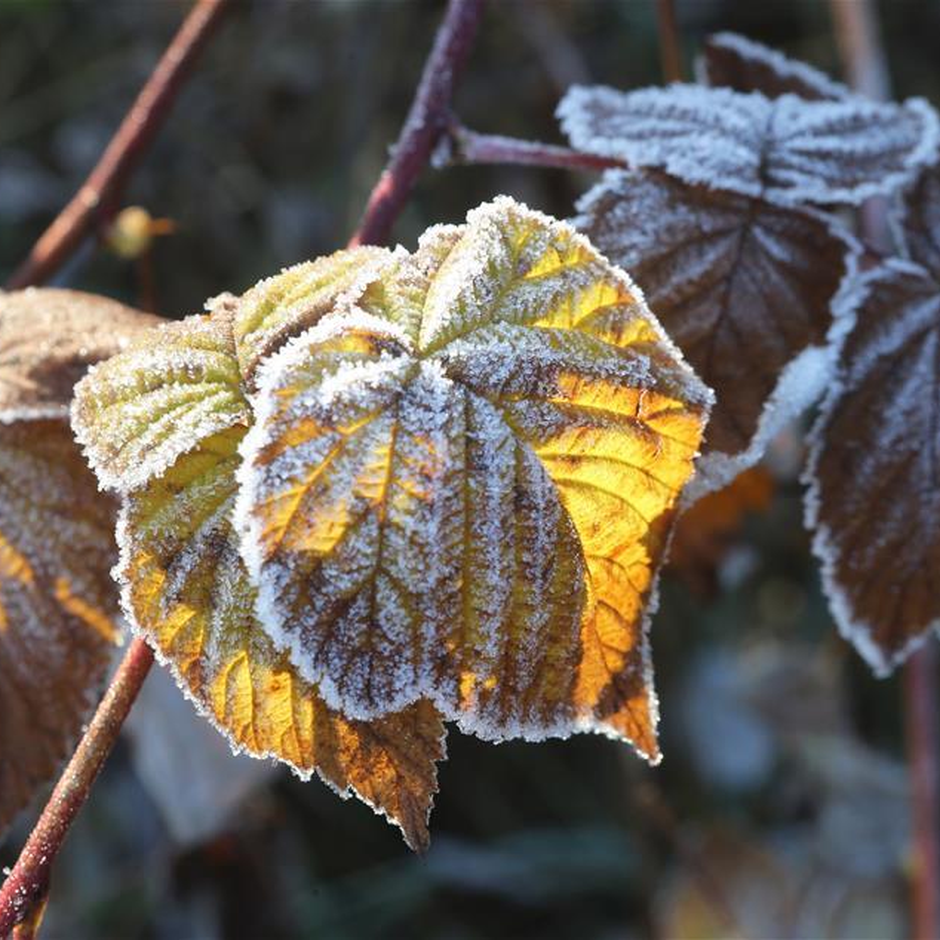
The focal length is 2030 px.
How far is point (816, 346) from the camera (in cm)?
29.4
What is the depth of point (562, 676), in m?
0.254
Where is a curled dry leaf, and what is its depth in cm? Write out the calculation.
Pixel: (404, 498)
Endpoints: (128, 605), (702, 387)
Size in pixels = sqrt((702 - 128)^2 + (605 - 387)^2) = 614 px
Real size: about 7.5 cm
Distance from the camera = focal length * real size / size in pixels = 2030 * 7.5 / 614 = 24.8 cm
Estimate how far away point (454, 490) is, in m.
0.245
